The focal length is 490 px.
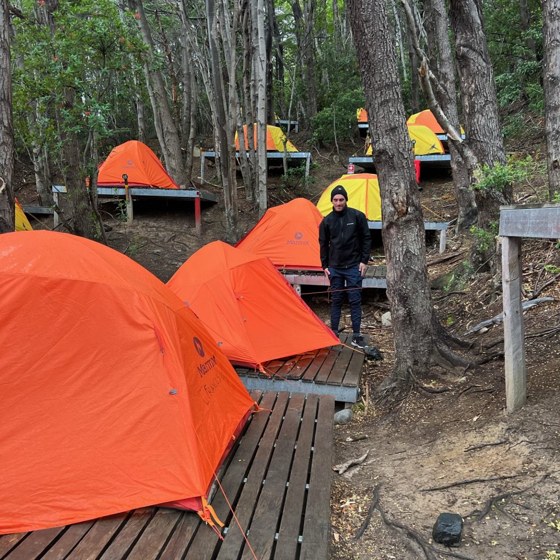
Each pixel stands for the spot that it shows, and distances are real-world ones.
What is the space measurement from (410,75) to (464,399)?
19000mm

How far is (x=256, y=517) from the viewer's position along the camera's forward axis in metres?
2.72

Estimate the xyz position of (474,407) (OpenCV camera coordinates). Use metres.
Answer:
(1.57, 1.02, 3.92)

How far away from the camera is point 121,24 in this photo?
26.2 feet

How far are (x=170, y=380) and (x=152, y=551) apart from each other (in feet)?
3.14

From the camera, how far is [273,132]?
664 inches

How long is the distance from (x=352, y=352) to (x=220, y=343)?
1.62 meters

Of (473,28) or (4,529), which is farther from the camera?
(473,28)

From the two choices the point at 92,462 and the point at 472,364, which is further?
the point at 472,364

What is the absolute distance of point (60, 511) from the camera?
8.75 ft

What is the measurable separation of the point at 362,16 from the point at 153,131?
64.9 ft

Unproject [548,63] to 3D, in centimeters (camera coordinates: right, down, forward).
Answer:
(344, -278, 625)

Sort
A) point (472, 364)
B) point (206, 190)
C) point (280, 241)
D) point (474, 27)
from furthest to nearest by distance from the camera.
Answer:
point (206, 190) > point (280, 241) > point (474, 27) > point (472, 364)

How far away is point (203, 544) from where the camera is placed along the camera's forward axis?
247cm

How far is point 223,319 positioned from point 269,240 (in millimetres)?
3789

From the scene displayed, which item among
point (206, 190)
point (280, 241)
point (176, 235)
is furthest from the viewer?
point (206, 190)

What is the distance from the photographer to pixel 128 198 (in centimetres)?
1175

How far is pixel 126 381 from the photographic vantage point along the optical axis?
2990 mm

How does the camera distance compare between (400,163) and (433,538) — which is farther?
(400,163)

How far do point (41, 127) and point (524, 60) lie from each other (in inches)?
492

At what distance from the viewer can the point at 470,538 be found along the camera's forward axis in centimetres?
261

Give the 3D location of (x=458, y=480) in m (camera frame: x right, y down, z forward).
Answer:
(1.14, 1.29, 3.12)

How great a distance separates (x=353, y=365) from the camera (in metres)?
5.45
